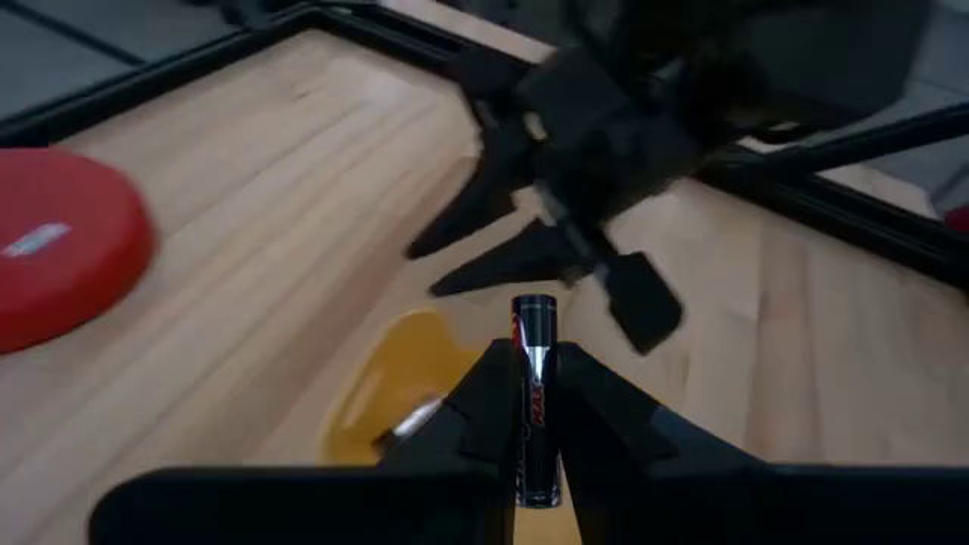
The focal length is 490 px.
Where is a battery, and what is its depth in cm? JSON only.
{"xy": [533, 308], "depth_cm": 10.2}
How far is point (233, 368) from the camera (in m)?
0.270
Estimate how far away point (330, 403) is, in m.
0.268
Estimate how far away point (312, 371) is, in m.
0.278
